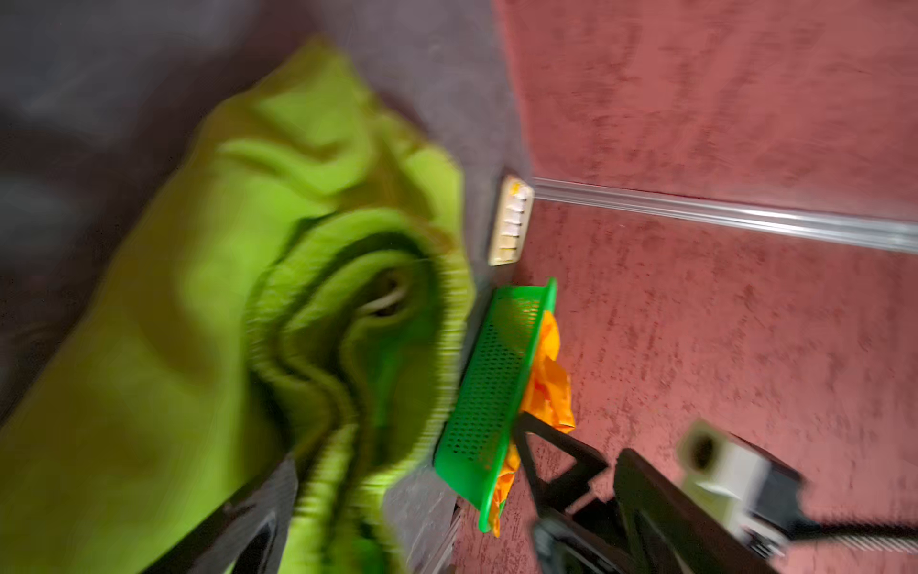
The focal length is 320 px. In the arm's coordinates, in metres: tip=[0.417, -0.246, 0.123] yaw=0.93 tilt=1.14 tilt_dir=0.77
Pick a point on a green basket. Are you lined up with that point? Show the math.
Green basket: pixel (473, 447)
Spot straight below the gripper: (246, 368)
Gap right in the picture ≈ 0.188 m
Gap up in the picture ≈ -0.324 m
Picture right, in the arm's axes = (cos(yaw), sin(yaw)) = (cos(0.93), sin(0.93)) = (0.598, 0.802)
Picture up, in the arm's axes = (-sin(yaw), cos(yaw)) = (-0.802, 0.598)
Move = gap right × picture right + gap up × picture up = 0.188 × (0.598, 0.802) + (-0.324) × (-0.802, 0.598) = (0.372, -0.043) m
Target = tip + move = (0.417, -0.246) + (0.372, -0.043) = (0.789, -0.289) m
Distance to move = √(0.372² + (-0.043)²) = 0.374 m
Lined up (within 0.02 m)? 0.374 ≥ 0.02, so no
